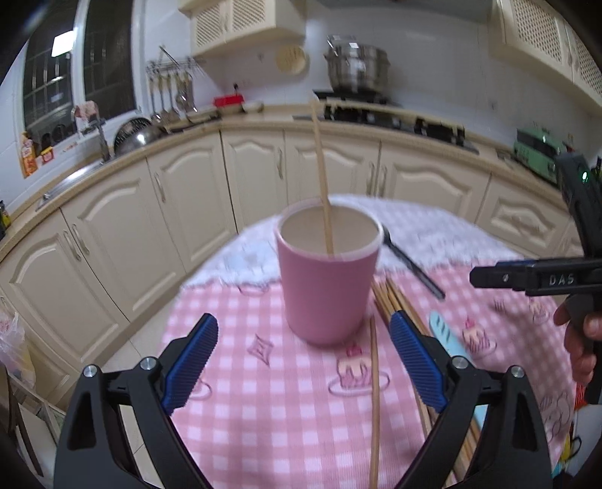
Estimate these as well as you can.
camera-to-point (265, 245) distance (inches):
12.9
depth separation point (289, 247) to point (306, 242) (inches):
2.1
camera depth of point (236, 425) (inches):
5.7
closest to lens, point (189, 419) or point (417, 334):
point (417, 334)
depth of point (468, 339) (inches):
7.7
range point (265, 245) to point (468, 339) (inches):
11.5
